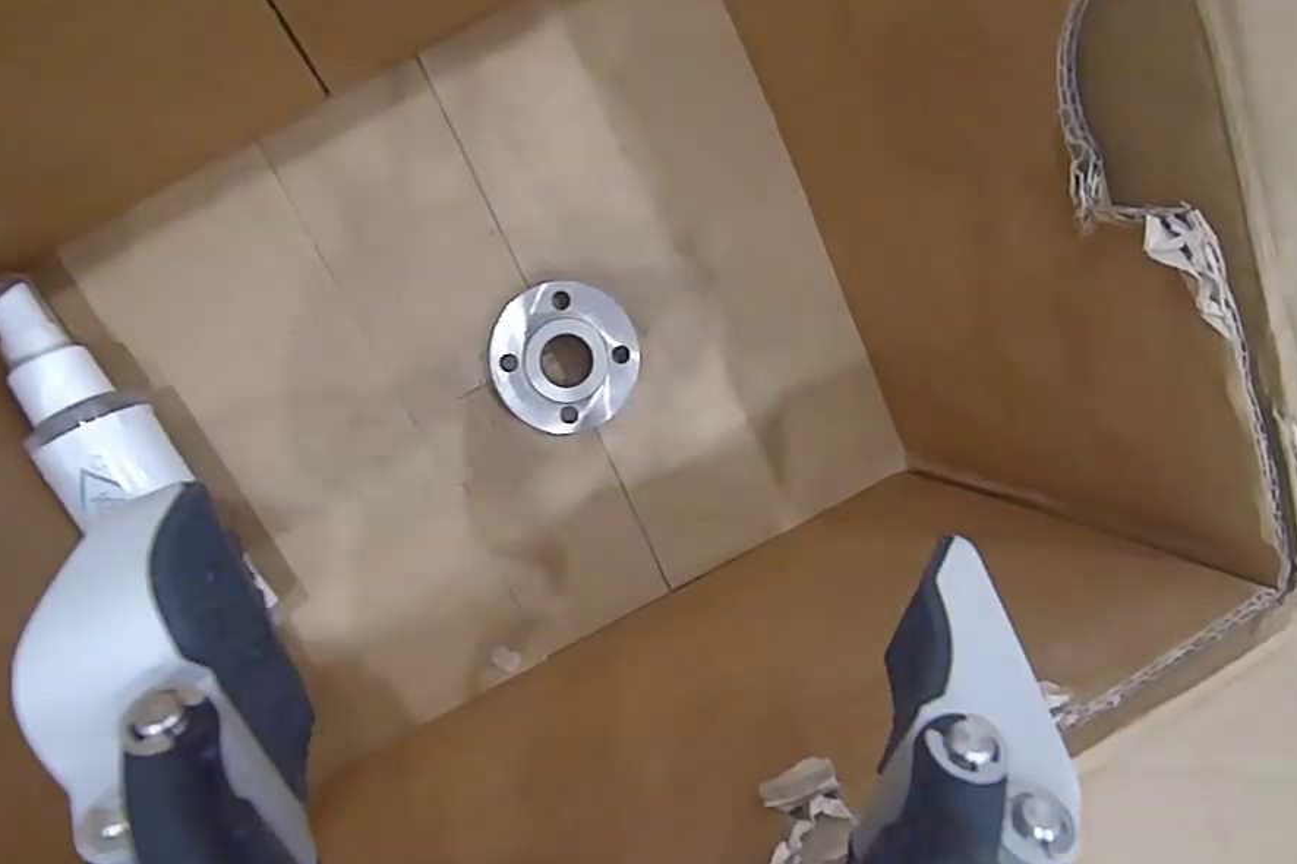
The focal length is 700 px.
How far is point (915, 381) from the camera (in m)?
0.259
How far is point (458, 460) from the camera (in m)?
0.272
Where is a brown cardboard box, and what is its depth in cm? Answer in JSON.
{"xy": [775, 69], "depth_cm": 24.2}
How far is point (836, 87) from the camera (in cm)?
21.6
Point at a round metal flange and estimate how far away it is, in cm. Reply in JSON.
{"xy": [561, 355], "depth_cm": 25.5}
